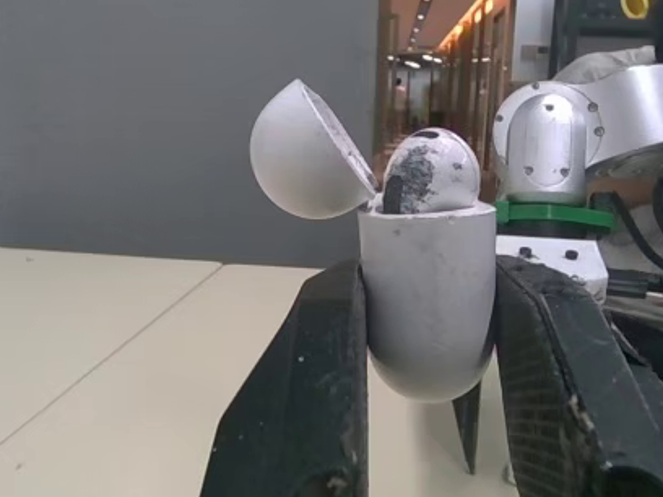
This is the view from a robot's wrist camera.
The depth of point column 528, row 146 is 13 inches.
A straight line from the case @ column 428, row 296 to point column 528, row 146 would be 10 inches long.
A string stretched from point column 179, row 304 to point column 342, row 387 would measure 23 inches.
The distance from the camera to the case @ column 428, row 296 comes out to 3 inches.
The estimated depth of point column 579, row 241 from the camera is 12 inches.
Comparing how far point column 342, row 387 and point column 416, row 343 are from the camera, the nearer is point column 342, row 387.
In the depth comparison of point column 179, row 304 and point column 533, row 346, the closer one is point column 533, row 346.
The distance from the camera to point column 356, row 281 comes out to 3 inches.
